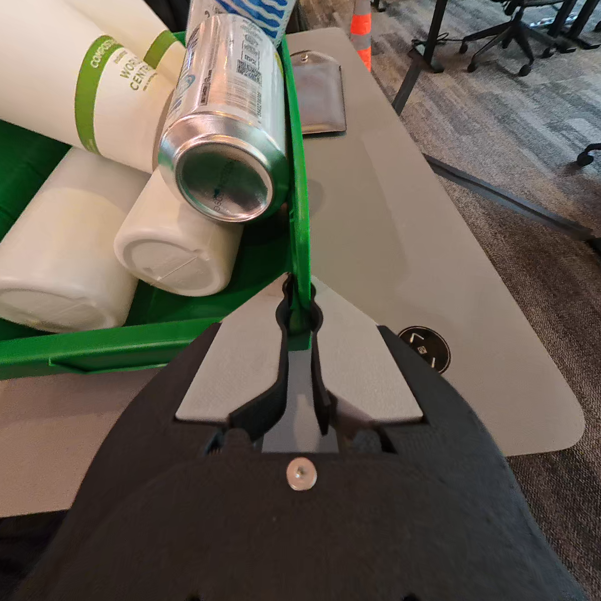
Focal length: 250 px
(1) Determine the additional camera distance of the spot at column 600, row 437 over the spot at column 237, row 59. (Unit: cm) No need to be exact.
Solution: 63 cm
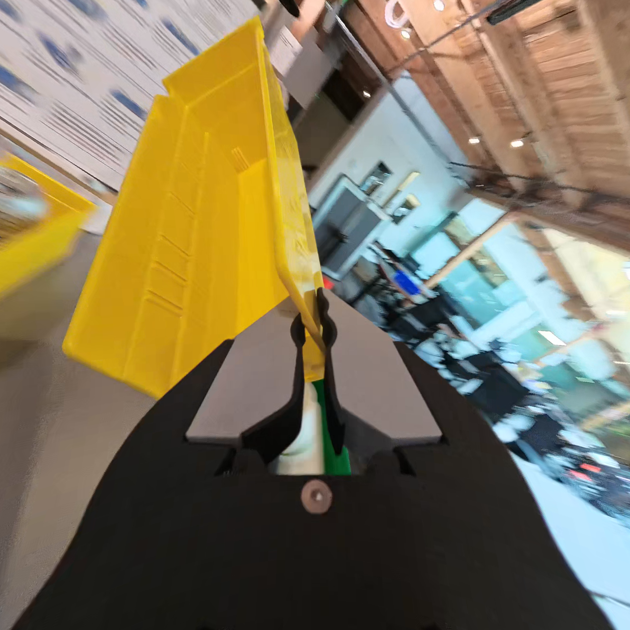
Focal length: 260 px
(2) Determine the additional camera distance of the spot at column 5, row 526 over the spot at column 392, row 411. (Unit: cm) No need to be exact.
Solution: 16 cm
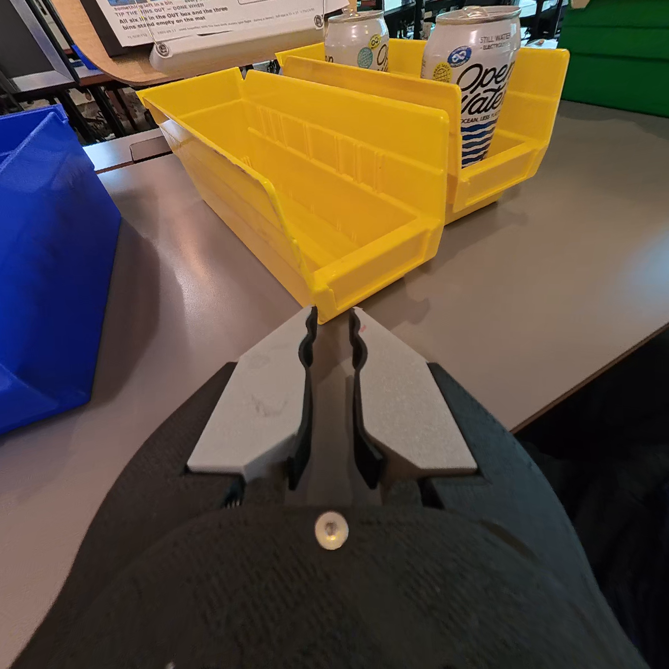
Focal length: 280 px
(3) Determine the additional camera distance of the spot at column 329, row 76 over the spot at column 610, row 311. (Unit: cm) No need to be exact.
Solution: 7 cm
